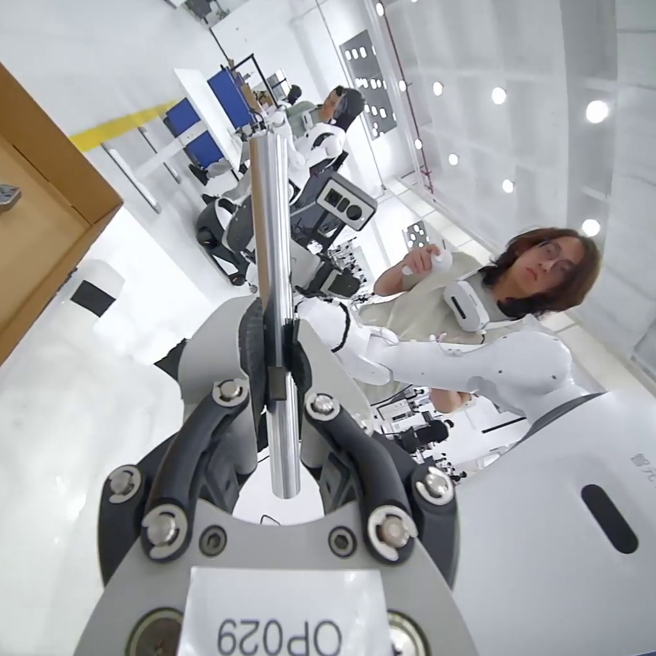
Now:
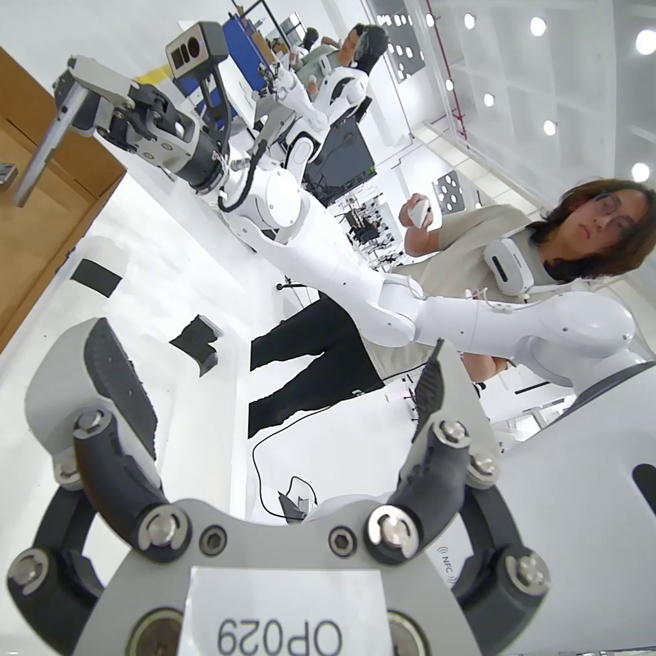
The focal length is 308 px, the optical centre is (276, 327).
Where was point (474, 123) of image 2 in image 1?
[440, 179]
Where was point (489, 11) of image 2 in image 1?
[456, 80]
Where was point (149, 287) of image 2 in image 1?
[135, 310]
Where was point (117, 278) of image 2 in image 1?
[111, 299]
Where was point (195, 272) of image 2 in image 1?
[180, 299]
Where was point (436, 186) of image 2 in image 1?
[405, 233]
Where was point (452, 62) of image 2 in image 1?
[421, 124]
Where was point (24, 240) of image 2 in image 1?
[22, 258]
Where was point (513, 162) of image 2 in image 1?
[475, 215]
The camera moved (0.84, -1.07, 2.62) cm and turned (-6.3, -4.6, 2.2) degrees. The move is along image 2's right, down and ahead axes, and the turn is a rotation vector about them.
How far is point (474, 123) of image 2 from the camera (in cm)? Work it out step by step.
Match in image 1: (440, 179)
Lens distortion: too large to triangulate
Depth: about 497.9 cm
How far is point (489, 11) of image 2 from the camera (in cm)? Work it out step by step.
Match in image 1: (456, 80)
Lens distortion: too large to triangulate
Depth: about 351.4 cm
